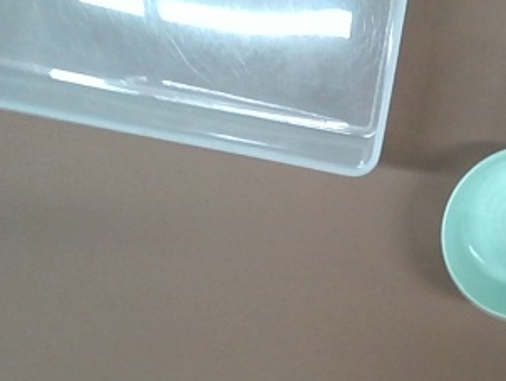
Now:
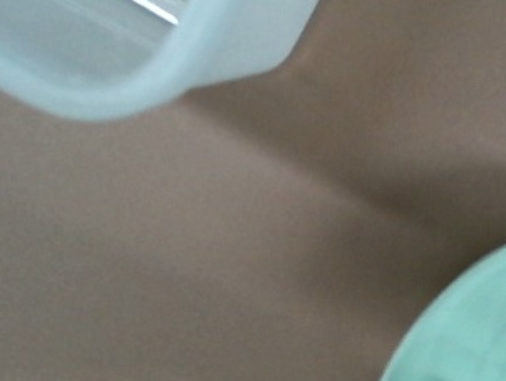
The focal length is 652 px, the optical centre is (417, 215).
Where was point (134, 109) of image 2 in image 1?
[366, 172]
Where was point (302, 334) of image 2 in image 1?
[416, 230]
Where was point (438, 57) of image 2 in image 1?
[431, 113]
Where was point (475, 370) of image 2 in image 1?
[484, 222]
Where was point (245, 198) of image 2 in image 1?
[379, 186]
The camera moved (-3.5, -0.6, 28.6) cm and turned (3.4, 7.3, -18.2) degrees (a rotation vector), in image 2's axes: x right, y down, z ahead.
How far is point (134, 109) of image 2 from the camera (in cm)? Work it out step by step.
Match in image 1: (366, 172)
Lens distortion: small
Corrected for the turn = (366, 172) rotated by (-3.4, -7.3, 18.2) degrees = (293, 183)
Parallax in x = 293 − 134 = 159 px
Pixels from centre = 293 − 417 = -124 px
Depth = (focal length × move right − pixels from centre × move ahead) ÷ parallax = (652 × (-3.5) − (-124) × 28.6) ÷ 159 = (-2282 − (-3546.4)) ÷ 159 = 1264.4 ÷ 159 = 8.0 cm
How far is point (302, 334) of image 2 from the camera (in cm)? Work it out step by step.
Match in image 1: (416, 230)
Lens distortion: small
Corrected for the turn = (416, 230) rotated by (-3.4, -7.3, 18.2) degrees = (323, 254)
Parallax in y = 254 − 334 = -80 px
Pixels from centre = 254 − 215 = 39 px
Depth = (focal length × move down − pixels from centre × move ahead) ÷ parallax = (652 × (-0.6) − 39 × 28.6) ÷ (-80) = (-391.2 − 1115.4) ÷ (-80) = -1506.6 ÷ (-80) = 18.8 cm
